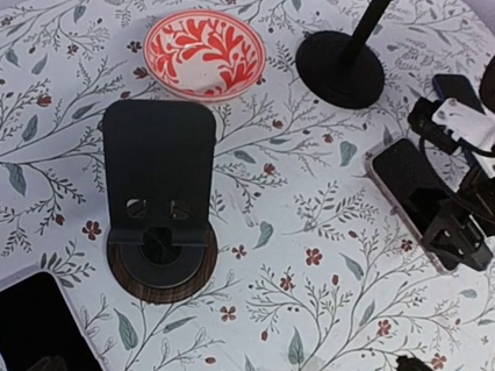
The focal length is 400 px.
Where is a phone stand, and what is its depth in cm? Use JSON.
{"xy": [158, 143], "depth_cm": 23.4}
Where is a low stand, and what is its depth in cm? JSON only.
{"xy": [339, 68], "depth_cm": 43.5}
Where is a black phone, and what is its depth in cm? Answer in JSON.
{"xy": [401, 171], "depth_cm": 39.2}
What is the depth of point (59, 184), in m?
0.34
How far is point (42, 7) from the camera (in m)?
0.42
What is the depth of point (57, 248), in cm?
31.6
